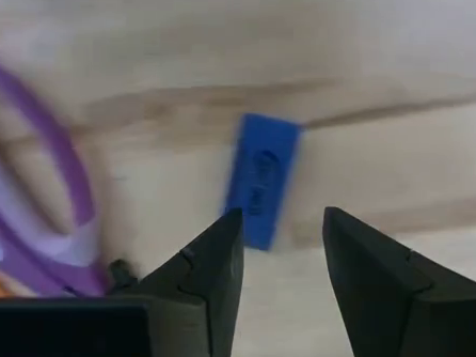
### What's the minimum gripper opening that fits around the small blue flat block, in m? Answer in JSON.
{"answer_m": 0.020}

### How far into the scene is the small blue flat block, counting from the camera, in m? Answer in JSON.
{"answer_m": 0.124}

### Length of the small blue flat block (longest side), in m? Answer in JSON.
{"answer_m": 0.048}

